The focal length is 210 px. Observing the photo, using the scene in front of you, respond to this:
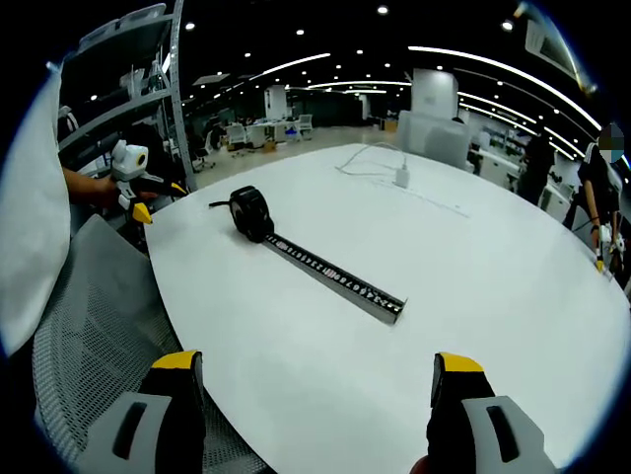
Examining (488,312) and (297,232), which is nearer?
(488,312)

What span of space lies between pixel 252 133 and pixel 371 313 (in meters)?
4.992

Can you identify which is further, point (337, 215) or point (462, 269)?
point (337, 215)

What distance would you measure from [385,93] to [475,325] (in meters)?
6.148

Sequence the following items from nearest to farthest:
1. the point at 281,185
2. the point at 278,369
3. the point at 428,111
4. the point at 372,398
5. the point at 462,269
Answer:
the point at 372,398 → the point at 278,369 → the point at 462,269 → the point at 281,185 → the point at 428,111

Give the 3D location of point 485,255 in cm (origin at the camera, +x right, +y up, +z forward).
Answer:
(30.0, -0.7, 28.7)

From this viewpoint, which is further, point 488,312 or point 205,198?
point 205,198

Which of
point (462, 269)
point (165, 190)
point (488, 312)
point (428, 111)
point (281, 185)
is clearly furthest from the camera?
point (428, 111)

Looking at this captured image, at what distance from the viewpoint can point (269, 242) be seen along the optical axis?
1.075 feet

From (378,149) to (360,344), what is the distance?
0.929 m

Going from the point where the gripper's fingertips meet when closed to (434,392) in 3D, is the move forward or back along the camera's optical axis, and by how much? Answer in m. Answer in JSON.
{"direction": "back", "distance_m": 0.053}

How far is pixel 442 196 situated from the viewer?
47.1 cm

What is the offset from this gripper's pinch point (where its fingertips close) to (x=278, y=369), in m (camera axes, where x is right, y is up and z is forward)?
(-0.042, -0.052, 0.049)

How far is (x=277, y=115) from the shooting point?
485.1 cm

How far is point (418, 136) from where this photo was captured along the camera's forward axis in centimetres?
95.8

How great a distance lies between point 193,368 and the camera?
77 mm

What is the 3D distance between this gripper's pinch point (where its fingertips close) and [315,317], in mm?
98

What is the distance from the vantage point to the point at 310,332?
208 mm

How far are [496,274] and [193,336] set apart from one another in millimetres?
447

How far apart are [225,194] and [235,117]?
18.432 feet

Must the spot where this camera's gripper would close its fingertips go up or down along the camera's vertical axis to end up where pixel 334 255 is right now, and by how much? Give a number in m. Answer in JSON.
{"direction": "up", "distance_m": 0.056}

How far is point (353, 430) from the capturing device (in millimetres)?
126

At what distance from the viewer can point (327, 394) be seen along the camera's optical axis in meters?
0.155

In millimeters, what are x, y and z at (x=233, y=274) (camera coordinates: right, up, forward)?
(-121, -32, 278)

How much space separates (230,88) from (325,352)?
638.2cm

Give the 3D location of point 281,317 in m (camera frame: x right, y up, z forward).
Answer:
(-0.042, -0.074, 0.223)

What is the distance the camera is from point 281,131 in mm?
4199
